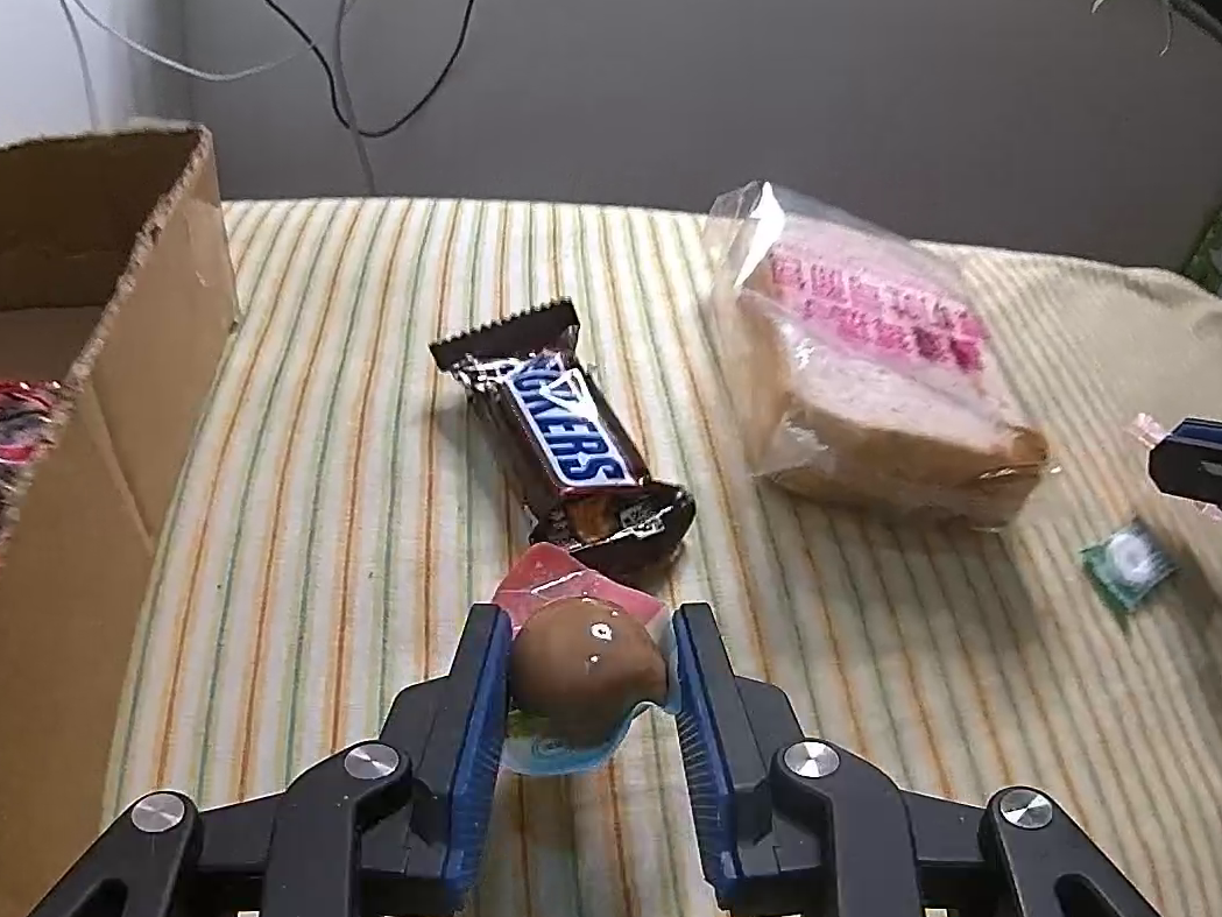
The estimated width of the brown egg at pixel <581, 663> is 2.3 centimeters.
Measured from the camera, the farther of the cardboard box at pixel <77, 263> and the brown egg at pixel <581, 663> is the cardboard box.
